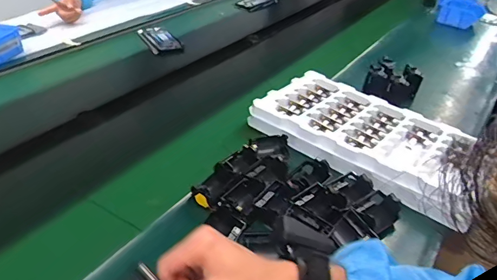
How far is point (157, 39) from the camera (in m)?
1.243
